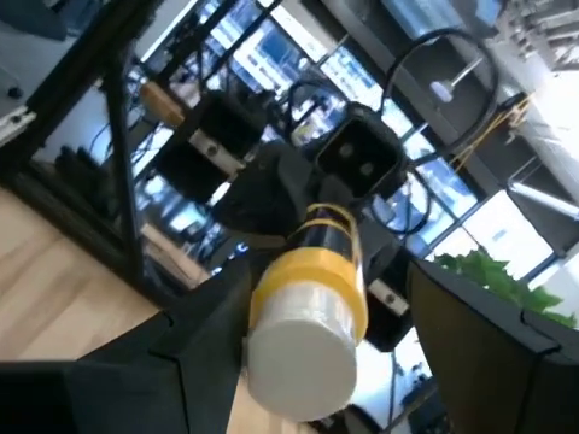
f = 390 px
distance point (403, 327) and point (176, 117)
Measure in millimeters. Roughly is fine. Return JSON. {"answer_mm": 1399}
Is point (375, 153) less than 100 millimetres from the camera? Return JSON. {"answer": false}
Compute the norm of the vector from point (199, 279) to point (375, 153). Measure in millimeters. Roughly is fine. Return JSON. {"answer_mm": 542}
In this picture, how far from the camera is point (403, 327) in millimeters? Roughly is fine. Return JSON. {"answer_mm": 239}
Compare point (533, 344) with point (199, 279): which one is closer to the camera? Return JSON. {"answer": "point (533, 344)"}
How far back from the lens is point (390, 299) in millimeters? Roughly is fine. Return JSON. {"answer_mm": 241}
